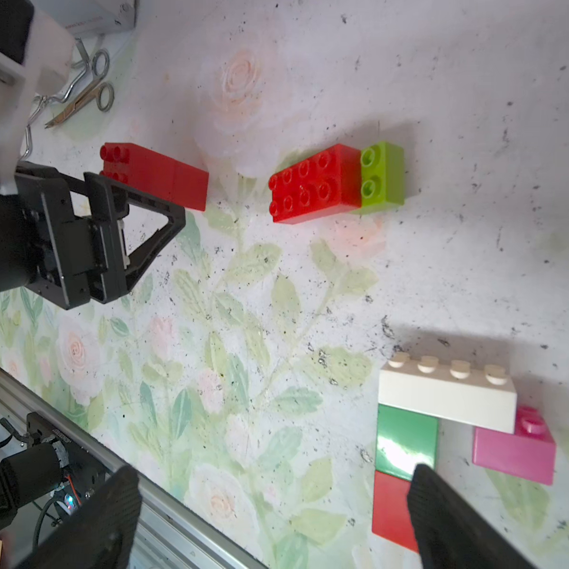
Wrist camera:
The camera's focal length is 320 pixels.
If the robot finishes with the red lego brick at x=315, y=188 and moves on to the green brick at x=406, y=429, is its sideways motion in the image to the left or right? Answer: right
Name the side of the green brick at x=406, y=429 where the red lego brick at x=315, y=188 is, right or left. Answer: left
